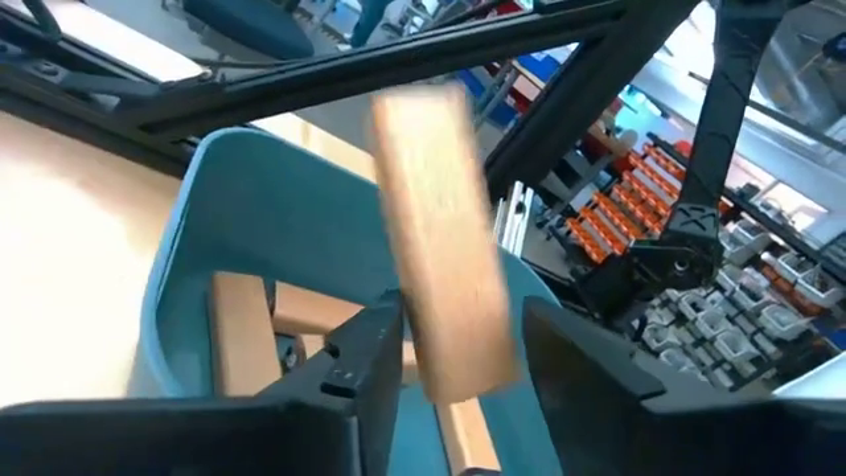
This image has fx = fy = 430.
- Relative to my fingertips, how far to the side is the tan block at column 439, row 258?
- Left 7 mm.
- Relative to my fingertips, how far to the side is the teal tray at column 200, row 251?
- Left 113 mm.
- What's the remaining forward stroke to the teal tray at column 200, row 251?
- 83 mm.
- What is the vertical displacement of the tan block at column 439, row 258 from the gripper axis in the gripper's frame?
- Up 17 mm.
